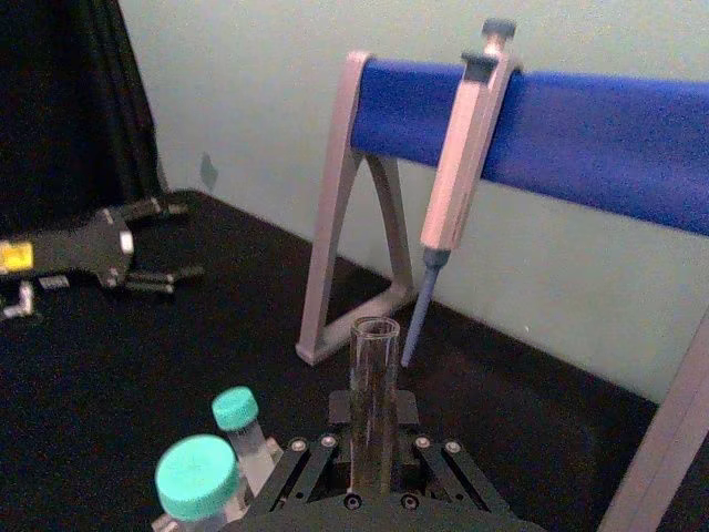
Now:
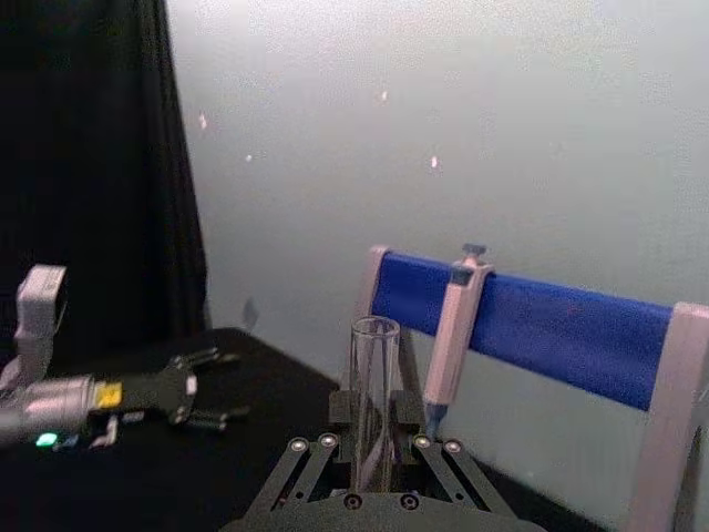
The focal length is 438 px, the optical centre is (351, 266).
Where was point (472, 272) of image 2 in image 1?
[495, 62]
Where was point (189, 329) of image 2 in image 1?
[143, 193]
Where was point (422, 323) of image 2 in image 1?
[417, 151]
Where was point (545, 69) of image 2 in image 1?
out of view
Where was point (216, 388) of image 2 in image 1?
[173, 253]
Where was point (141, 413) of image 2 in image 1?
[62, 277]
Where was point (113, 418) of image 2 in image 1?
[26, 284]
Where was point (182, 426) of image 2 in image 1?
[118, 290]
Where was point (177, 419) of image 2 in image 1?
[111, 283]
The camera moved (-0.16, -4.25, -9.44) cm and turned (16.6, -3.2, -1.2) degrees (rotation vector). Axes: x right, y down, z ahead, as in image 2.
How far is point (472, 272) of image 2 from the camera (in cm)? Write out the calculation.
Same point in image 1: (495, 62)
Lens distortion: small
Corrected for the turn = (495, 62) rotated by (-16.6, 3.2, 1.2) degrees = (512, 202)
Parallax in y = 202 - 272 = -70 px
Pixels from centre = 202 - 266 = -64 px
Depth = (focal length · move down - pixels from centre · move ahead) / parallax = (438 · (-4.25) - (-64) · (-9.44)) / (-70) = (-1861.5 - 604.16) / (-70) = -2465.66 / (-70) = 35.2 cm
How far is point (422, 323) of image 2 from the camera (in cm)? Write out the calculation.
Same point in image 1: (417, 151)
Lens distortion: small
Corrected for the turn = (417, 151) rotated by (-16.6, 3.2, 1.2) degrees = (441, 282)
Parallax in y = 282 - 323 = -41 px
Pixels from centre = 282 - 266 = 16 px
Depth = (focal length · move down - pixels from centre · move ahead) / parallax = (438 · (-4.25) - 16 · (-9.44)) / (-41) = (-1861.5 - (-151.04)) / (-41) = -1710.46 / (-41) = 41.7 cm
